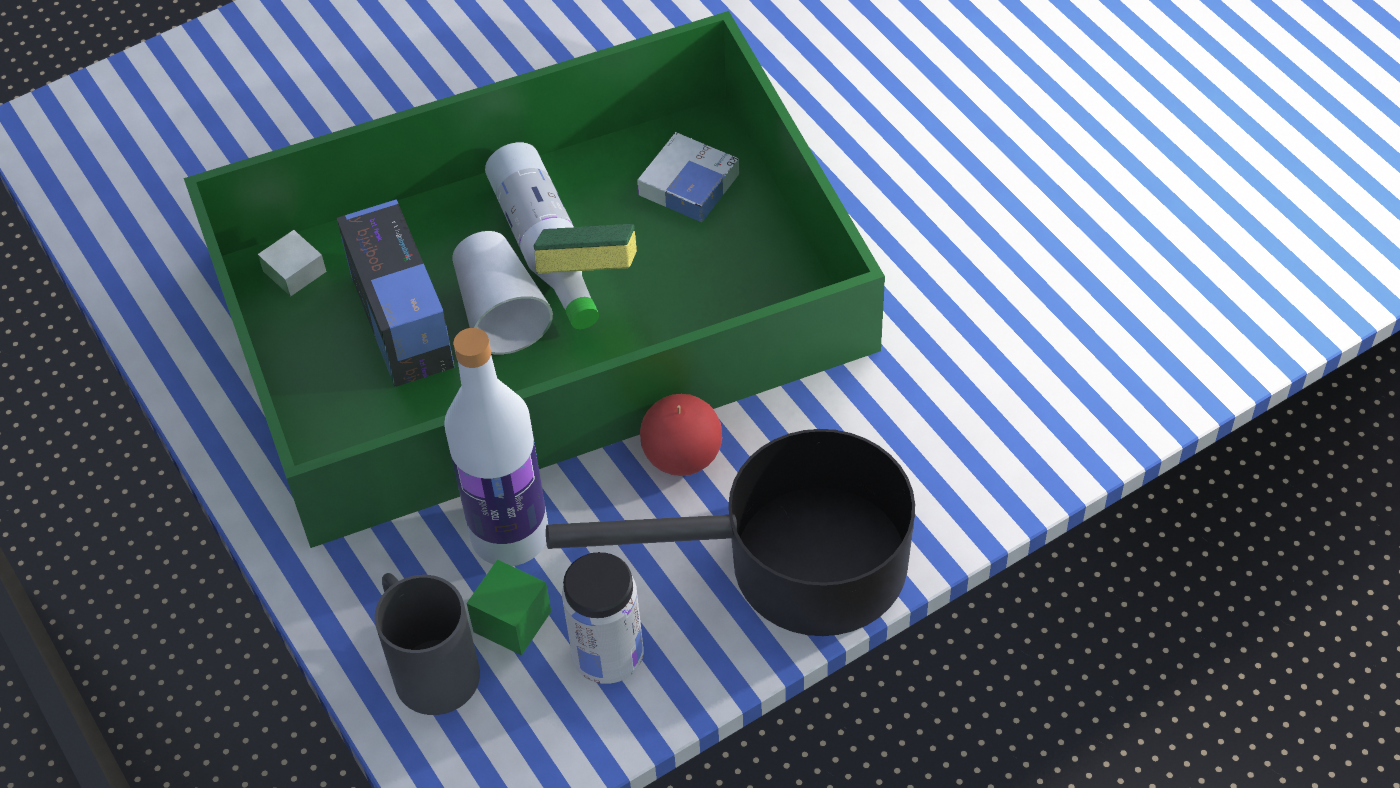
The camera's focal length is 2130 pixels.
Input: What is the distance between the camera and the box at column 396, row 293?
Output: Depth: 210 centimeters.
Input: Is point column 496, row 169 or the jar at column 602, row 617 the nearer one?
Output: The closer one is the jar at column 602, row 617.
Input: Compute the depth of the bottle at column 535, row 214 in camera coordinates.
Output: 220 centimeters, roughly.
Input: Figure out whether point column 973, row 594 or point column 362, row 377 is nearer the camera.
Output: Pretty sure it's point column 362, row 377.
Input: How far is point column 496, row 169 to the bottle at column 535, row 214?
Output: I get 9 centimeters.
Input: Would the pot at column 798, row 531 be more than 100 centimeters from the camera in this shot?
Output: Yes.
